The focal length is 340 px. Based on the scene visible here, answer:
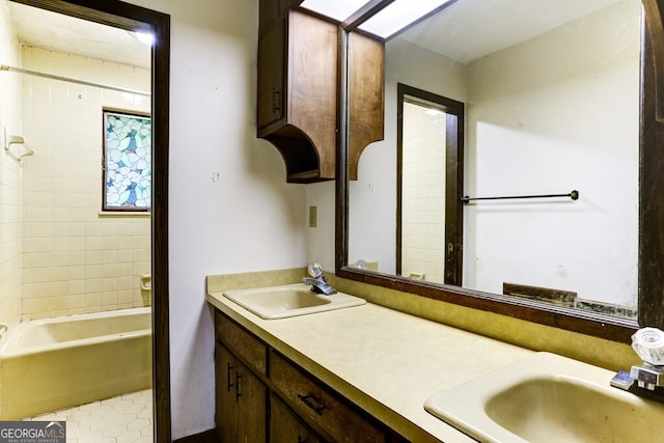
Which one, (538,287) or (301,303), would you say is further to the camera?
(301,303)

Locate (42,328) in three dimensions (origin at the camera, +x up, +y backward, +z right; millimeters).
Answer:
(-784, -2500, -2128)

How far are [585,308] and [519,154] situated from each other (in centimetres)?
69

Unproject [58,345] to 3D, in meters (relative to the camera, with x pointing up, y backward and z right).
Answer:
(-0.78, -2.13, -1.71)

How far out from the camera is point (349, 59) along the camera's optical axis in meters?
1.69

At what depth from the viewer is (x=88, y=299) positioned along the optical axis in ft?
9.27

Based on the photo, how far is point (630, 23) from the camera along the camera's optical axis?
918 mm

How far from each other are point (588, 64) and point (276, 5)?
134cm

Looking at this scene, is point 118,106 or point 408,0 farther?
point 118,106

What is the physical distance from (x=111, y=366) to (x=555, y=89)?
2927mm

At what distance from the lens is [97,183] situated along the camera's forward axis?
2.85 m

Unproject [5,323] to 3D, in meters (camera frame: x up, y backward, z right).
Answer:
(-0.67, -2.23, -2.14)

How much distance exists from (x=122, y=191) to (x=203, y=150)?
1.74 m

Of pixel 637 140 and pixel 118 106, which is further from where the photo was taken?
pixel 118 106

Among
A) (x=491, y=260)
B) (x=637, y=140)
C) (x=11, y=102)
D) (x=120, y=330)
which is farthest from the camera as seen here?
(x=120, y=330)

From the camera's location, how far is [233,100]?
175cm

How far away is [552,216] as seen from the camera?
127cm

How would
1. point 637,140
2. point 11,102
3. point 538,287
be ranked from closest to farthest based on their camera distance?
1. point 637,140
2. point 538,287
3. point 11,102

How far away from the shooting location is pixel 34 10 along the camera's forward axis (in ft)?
6.93

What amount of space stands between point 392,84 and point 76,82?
8.25 feet

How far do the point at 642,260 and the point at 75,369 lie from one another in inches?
112

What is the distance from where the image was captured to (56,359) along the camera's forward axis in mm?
2090

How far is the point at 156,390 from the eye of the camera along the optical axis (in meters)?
1.58
